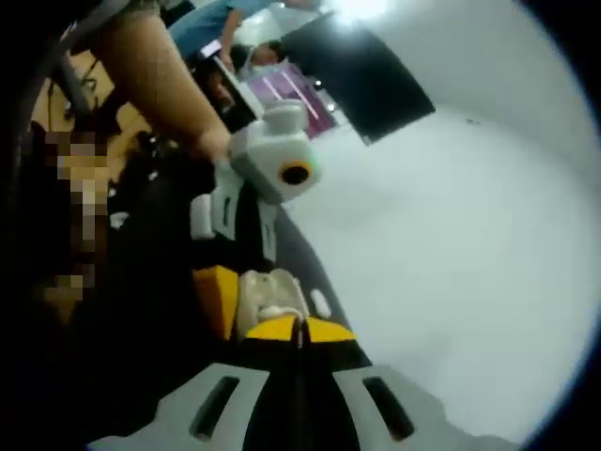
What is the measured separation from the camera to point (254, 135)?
14.9 cm

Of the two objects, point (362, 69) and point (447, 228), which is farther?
point (447, 228)

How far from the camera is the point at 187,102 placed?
143 mm

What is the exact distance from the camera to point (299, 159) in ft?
0.51

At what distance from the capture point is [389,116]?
1.935ft

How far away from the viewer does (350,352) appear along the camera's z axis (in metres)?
0.07

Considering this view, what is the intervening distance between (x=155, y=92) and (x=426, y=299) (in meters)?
0.82

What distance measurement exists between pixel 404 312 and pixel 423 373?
0.785 feet

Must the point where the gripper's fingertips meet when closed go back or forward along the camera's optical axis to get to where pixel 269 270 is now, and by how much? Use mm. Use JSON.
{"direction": "forward", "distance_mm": 54}

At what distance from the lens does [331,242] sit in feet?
3.16

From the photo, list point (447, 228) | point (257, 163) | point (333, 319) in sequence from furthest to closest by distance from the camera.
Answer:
point (447, 228) > point (333, 319) > point (257, 163)

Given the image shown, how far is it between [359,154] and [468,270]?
1.08 m

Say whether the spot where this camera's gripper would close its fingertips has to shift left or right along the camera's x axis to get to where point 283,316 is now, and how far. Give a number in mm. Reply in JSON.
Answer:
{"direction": "left", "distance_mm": 23}

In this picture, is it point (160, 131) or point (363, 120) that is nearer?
point (160, 131)

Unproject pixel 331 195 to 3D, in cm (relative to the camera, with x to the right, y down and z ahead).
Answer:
(18.6, -18.7, 118.9)

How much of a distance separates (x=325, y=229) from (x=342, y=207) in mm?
165

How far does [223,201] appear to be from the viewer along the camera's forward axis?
137 mm

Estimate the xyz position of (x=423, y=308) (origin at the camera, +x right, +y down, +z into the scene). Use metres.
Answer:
(0.422, 0.282, 0.549)

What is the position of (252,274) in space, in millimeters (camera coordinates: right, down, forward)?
(-35, 34, 136)

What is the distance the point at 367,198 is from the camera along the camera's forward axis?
102.5cm

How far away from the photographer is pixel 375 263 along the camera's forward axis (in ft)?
2.52

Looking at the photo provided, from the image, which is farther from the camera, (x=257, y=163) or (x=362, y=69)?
(x=362, y=69)

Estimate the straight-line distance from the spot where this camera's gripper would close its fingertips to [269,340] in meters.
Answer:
0.05

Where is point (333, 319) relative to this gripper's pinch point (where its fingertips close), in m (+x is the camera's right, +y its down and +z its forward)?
(0.070, 0.177, 0.326)

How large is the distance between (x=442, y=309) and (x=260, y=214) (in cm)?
67.4

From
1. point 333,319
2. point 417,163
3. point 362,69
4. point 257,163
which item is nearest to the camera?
point 257,163

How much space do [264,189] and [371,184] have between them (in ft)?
3.35
